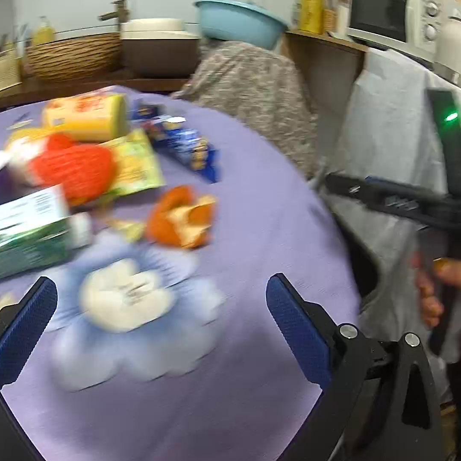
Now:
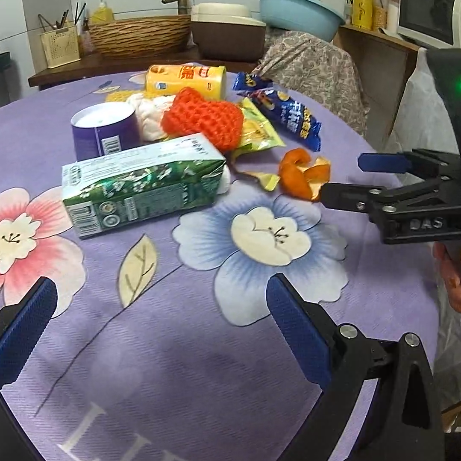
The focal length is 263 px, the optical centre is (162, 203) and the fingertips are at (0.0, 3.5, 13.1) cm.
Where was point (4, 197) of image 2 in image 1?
out of view
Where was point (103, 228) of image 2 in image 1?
out of view
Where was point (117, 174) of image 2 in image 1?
out of view
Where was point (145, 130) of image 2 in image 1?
[27, 177]
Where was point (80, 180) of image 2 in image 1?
out of view
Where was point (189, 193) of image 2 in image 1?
[41, 251]
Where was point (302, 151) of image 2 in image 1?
[185, 190]
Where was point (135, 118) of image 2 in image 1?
[9, 170]
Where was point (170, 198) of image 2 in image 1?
[20, 258]
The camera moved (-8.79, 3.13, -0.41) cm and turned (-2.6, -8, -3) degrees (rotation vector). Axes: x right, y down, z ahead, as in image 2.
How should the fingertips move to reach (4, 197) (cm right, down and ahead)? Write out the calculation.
Match in image 1: out of view, so can't triangulate
Estimated depth ≈ 24.2 cm
Right of the camera ≈ -16.6 cm
Down from the camera ≈ -0.6 cm
From the fingertips = (right, down, depth) − fingertips = (-16.6, -0.6, 24.2) − (0.0, 3.5, 13.1) = (-16.6, -4.1, 11.1) cm
Between the fingers? no
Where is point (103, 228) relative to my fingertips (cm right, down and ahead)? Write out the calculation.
Match in image 1: out of view, so can't triangulate
Estimated depth ≈ 19.1 cm
Right of the camera = (x − centre x) × depth / focal length = (103 − 162) × 19.1 / 263 = -4.3 cm
Down from the camera = (y − centre y) × depth / focal length = (228 − 203) × 19.1 / 263 = 1.8 cm
From the fingertips = (right, down, depth) − fingertips = (-4.3, 1.8, 19.1) − (0.0, 3.5, 13.1) = (-4.3, -1.7, 6.0) cm
Between the fingers? no
